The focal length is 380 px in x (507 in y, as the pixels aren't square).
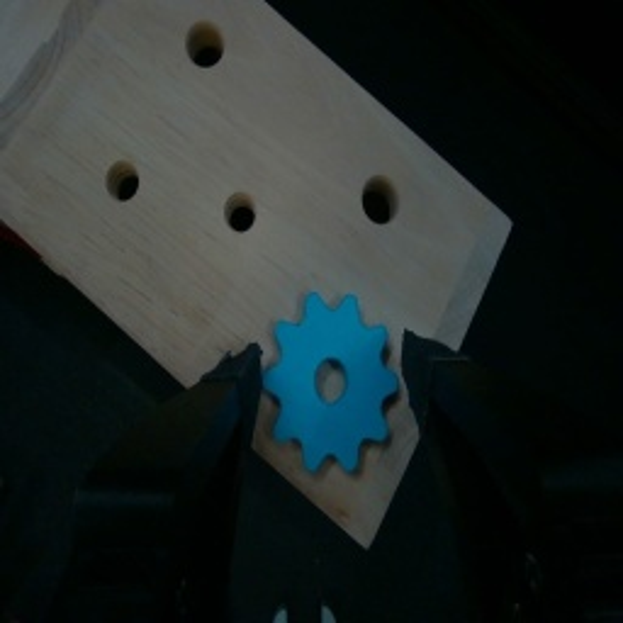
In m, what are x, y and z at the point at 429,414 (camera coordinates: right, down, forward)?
(0.038, 0.026, 0.124)

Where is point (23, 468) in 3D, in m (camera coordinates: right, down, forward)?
(-0.189, 0.077, 0.246)

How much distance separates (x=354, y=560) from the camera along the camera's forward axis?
25.3 centimetres

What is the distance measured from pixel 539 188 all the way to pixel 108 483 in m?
0.33

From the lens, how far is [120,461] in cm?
7.6

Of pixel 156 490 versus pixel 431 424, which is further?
pixel 431 424

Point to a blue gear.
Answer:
(334, 385)

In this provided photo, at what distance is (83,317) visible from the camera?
262 millimetres

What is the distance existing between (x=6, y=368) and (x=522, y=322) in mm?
365

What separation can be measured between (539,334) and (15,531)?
373 mm

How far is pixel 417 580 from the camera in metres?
0.26

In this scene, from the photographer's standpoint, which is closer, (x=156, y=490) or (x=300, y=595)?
(x=156, y=490)

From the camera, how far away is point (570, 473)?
0.07 meters

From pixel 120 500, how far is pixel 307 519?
203mm

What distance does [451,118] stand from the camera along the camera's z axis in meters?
0.31

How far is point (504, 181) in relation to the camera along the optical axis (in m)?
0.30

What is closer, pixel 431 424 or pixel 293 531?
pixel 431 424

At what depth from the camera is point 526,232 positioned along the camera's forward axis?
0.30 metres
